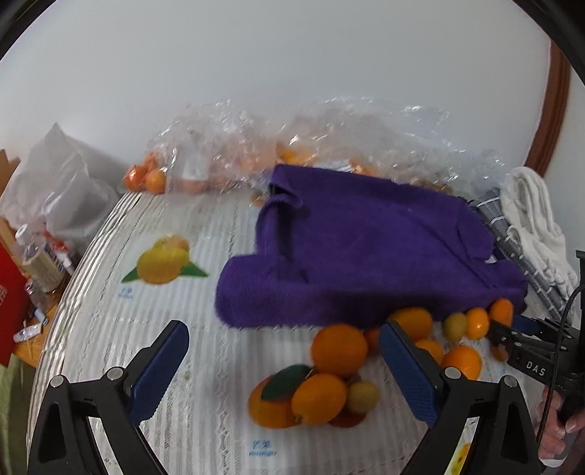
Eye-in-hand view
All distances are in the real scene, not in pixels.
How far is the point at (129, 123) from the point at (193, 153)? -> The distance is about 21.5 cm.
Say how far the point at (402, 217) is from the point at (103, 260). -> Around 38.3 cm.
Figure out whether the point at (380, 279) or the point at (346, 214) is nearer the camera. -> The point at (380, 279).
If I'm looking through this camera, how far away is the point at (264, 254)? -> Roughly 17.5 cm.
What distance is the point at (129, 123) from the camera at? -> Roughly 33.4 cm.
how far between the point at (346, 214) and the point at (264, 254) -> About 16.0 cm.
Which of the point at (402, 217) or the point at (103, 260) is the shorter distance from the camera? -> The point at (103, 260) is the nearer one.
